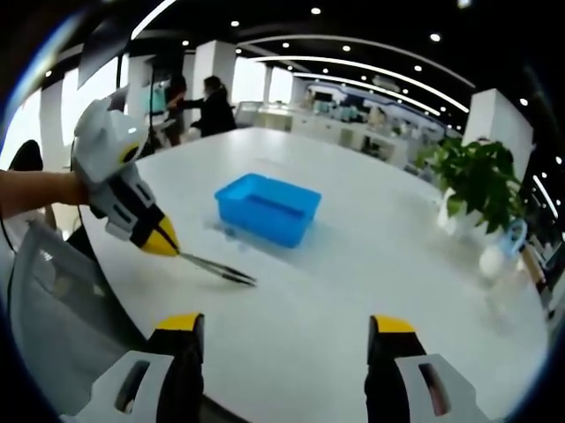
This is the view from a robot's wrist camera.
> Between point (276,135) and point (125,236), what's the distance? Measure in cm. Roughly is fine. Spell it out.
one hundred one centimetres
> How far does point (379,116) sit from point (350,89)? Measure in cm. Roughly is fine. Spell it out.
one hundred sixteen centimetres
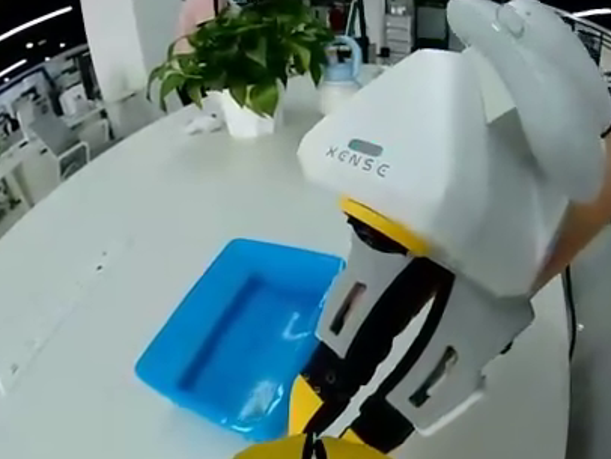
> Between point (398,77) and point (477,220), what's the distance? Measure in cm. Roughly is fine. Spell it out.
four centimetres
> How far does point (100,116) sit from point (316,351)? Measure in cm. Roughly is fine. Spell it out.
two hundred ninety-two centimetres
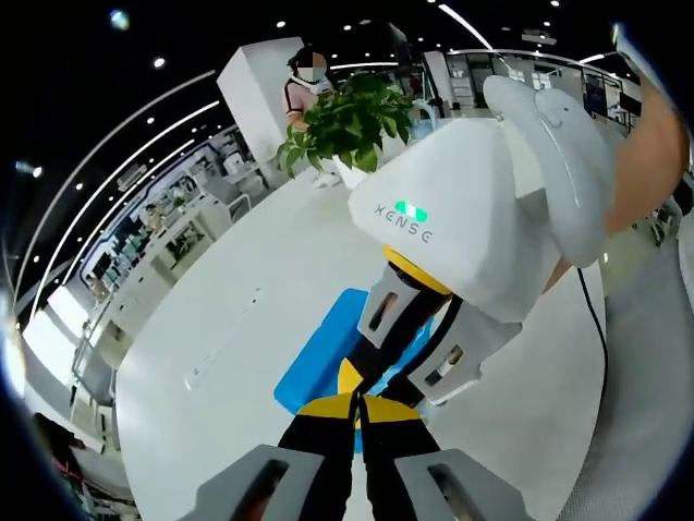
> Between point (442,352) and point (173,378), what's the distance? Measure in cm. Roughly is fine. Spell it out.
fifty-eight centimetres
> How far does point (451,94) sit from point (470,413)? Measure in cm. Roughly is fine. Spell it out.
five hundred forty-two centimetres
